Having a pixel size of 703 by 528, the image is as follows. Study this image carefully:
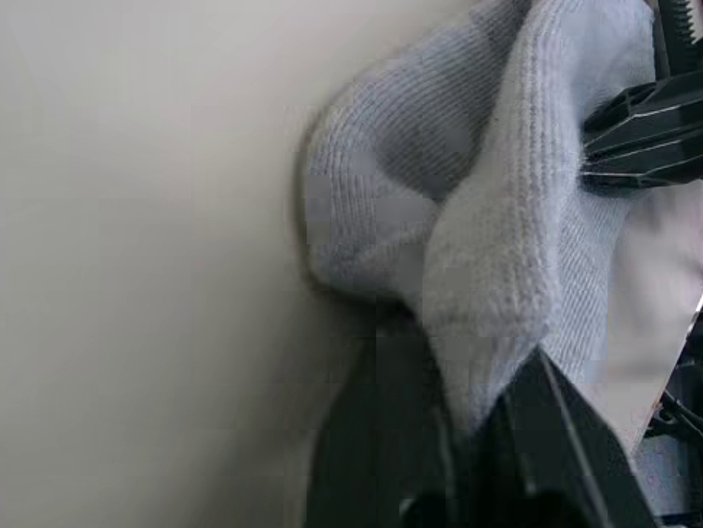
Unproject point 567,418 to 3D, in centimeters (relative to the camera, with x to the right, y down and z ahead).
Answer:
(2.4, 1.7, 6.2)

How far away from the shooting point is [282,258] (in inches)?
3.43

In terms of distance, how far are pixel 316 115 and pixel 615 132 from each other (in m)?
0.083

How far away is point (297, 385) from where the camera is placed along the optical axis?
0.087 meters

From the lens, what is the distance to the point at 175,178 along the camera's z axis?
0.255 ft

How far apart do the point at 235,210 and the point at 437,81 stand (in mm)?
45

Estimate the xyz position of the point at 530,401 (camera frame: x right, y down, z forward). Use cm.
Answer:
(2.0, 1.5, 6.3)

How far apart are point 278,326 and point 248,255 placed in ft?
0.038

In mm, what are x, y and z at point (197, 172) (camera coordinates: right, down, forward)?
(-21, -13, 80)

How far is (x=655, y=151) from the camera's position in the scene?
14.2 cm

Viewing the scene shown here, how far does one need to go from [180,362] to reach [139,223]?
0.019 meters

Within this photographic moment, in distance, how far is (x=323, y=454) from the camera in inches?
2.44

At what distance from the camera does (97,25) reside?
7.1 cm

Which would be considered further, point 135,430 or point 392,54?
point 392,54

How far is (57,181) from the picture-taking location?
0.067 meters

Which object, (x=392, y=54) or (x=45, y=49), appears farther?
(x=392, y=54)

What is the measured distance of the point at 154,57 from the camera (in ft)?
0.251

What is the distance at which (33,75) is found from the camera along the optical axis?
0.066 m

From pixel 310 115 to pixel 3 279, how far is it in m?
0.051
